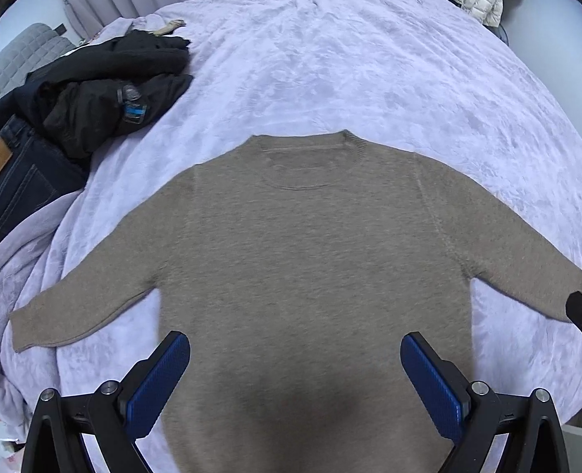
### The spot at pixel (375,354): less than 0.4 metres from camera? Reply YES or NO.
YES

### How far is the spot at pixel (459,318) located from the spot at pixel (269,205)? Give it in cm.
27.9 centimetres

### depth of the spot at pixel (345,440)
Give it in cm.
21.5 centimetres

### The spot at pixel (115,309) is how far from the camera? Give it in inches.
11.5 inches

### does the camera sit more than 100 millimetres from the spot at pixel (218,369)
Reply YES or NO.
YES

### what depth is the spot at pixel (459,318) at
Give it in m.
0.248 metres

